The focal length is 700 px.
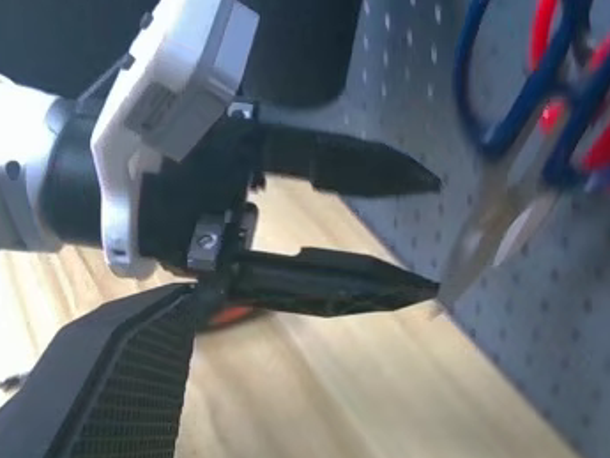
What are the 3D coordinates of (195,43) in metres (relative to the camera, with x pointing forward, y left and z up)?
(0.199, 0.031, 0.052)

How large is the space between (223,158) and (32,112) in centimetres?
7.5

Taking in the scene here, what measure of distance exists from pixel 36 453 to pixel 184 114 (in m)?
0.161

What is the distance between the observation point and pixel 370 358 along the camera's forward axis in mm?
445

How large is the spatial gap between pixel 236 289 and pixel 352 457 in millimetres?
169

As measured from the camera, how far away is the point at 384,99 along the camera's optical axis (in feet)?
1.491

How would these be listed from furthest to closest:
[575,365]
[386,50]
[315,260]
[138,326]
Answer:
[386,50] → [575,365] → [315,260] → [138,326]

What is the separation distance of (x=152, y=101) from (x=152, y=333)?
0.136 meters

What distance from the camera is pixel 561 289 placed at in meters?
0.347

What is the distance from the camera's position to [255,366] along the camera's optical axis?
1.466 ft

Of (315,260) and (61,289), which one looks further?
(61,289)

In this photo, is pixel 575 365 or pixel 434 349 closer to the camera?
pixel 575 365

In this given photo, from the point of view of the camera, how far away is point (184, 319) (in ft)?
0.326

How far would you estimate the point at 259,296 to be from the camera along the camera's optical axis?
276 millimetres

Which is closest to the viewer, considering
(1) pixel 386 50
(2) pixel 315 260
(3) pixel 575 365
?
(2) pixel 315 260

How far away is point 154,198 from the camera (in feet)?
0.852

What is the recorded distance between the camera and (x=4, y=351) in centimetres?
46.0

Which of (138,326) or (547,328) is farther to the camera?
(547,328)

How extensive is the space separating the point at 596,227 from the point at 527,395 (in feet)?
0.479

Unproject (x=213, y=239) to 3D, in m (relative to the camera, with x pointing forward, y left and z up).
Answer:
(0.263, 0.034, -0.004)

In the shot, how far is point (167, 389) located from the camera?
9.2 cm

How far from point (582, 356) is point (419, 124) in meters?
0.166

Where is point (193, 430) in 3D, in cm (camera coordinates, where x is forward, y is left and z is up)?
(41.5, 6.5, -11.9)
